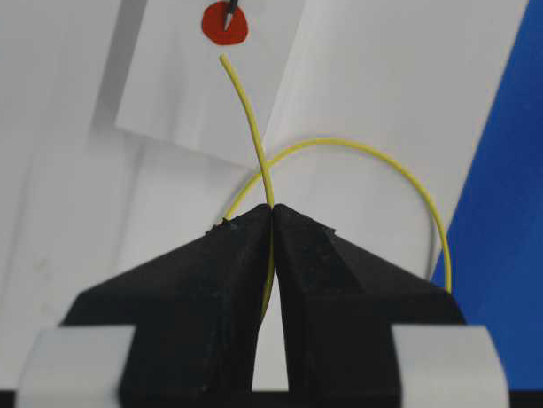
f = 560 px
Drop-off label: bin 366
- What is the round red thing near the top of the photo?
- A red spot with a dark, thin-tipped object over it
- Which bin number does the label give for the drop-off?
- The label gives bin 366.
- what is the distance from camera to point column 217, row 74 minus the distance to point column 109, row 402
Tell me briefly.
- Depth-wise, point column 217, row 74 exceeds point column 109, row 402 by 0.142 m.
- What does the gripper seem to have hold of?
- A thin yellow cable or wire
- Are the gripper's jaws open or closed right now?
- Closed, or very nearly
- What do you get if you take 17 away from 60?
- 43
